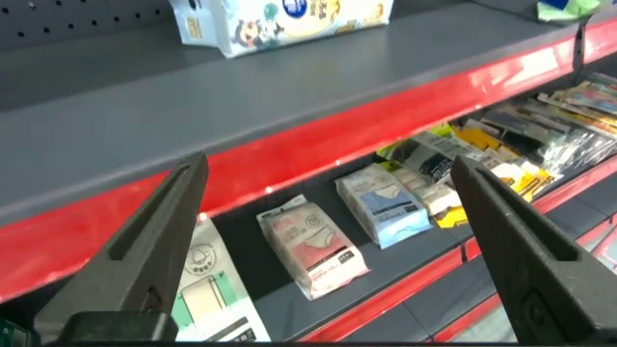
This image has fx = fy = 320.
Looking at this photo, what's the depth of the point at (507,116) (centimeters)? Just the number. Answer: 85.1
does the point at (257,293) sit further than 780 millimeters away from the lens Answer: No
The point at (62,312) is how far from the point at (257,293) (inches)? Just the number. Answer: 21.3
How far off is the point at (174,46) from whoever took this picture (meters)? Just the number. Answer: 0.365
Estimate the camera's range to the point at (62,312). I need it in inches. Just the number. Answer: 2.6
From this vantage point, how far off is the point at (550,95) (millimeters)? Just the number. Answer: 944
